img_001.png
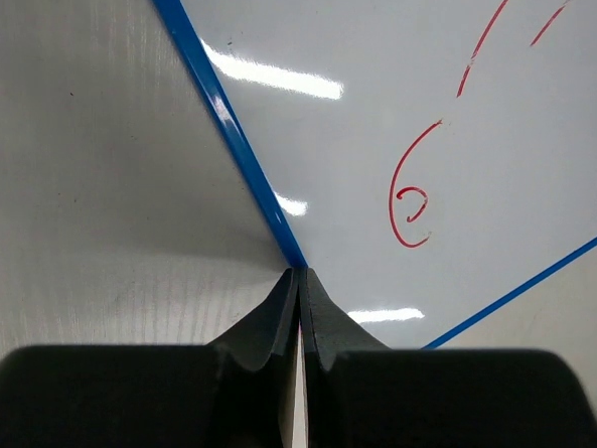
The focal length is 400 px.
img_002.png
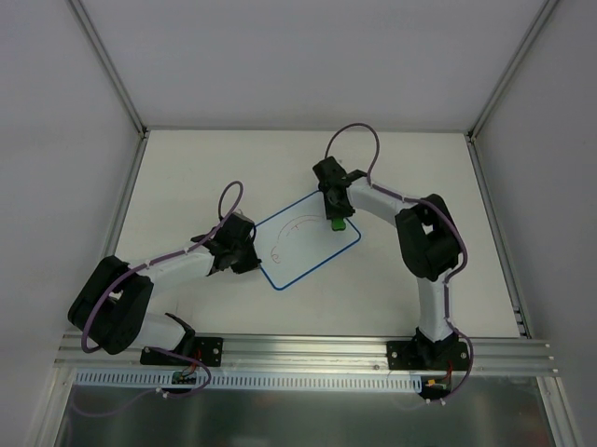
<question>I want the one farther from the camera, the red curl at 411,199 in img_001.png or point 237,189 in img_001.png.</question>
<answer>red curl at 411,199 in img_001.png</answer>
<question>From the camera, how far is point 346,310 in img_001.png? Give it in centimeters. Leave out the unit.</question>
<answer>17.2</answer>
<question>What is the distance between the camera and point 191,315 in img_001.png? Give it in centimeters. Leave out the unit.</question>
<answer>14.7</answer>
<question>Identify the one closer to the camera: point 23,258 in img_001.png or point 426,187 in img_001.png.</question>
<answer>point 23,258 in img_001.png</answer>
